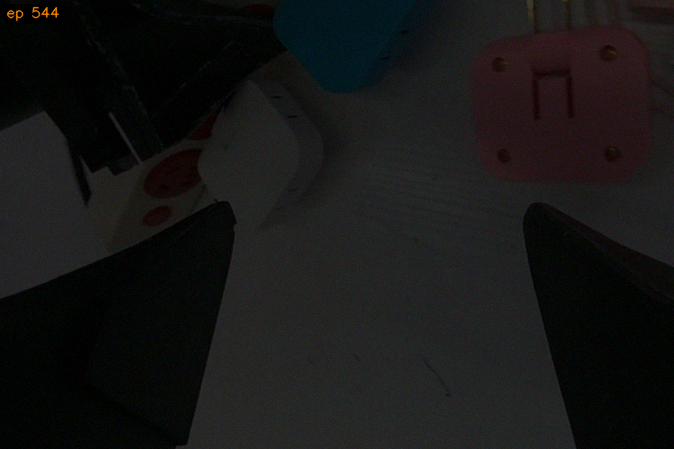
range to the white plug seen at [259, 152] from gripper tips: 11.1 cm
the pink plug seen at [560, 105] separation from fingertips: 8.9 cm
